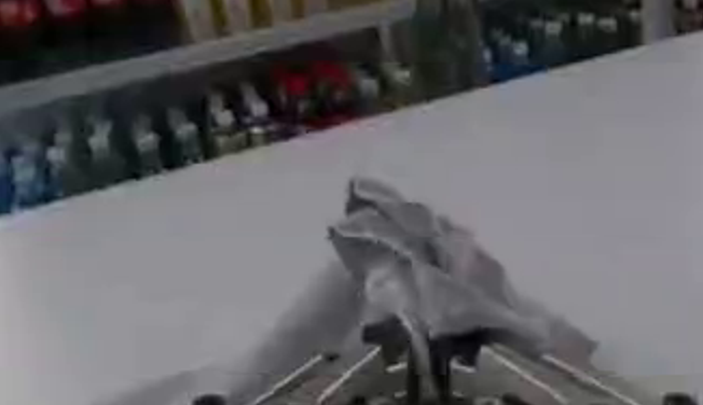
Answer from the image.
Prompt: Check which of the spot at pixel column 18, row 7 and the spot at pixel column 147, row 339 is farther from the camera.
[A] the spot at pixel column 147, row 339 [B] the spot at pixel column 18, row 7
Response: [B]

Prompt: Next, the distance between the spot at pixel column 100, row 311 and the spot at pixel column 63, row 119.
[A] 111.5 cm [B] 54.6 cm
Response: [A]

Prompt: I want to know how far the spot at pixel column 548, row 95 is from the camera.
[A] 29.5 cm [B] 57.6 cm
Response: [B]

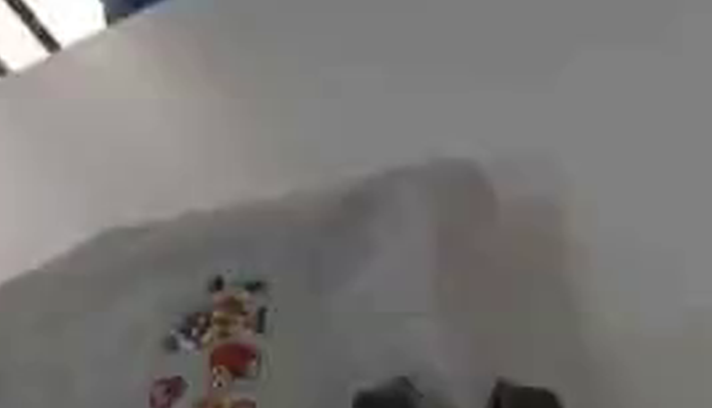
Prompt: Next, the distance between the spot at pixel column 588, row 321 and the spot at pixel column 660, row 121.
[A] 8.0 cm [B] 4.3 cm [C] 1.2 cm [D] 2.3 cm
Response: [A]

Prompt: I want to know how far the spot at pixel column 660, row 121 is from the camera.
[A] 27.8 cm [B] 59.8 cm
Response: [A]

